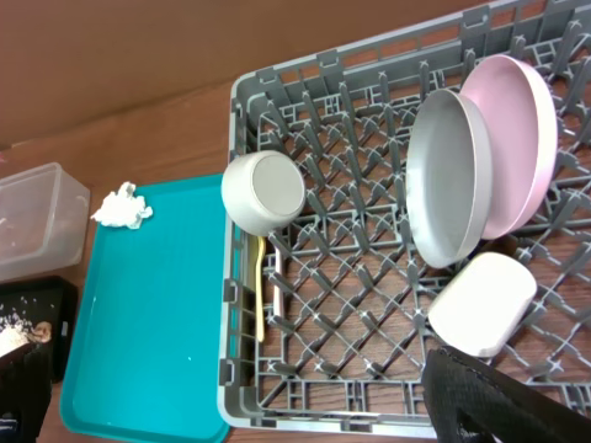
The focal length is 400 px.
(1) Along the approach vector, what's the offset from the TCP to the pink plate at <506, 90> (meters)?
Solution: 0.338 meters.
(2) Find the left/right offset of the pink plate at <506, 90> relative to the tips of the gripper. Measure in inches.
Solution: Right 10.4 inches.
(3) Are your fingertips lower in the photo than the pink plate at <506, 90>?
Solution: Yes.
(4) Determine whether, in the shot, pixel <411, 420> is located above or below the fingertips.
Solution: Below.
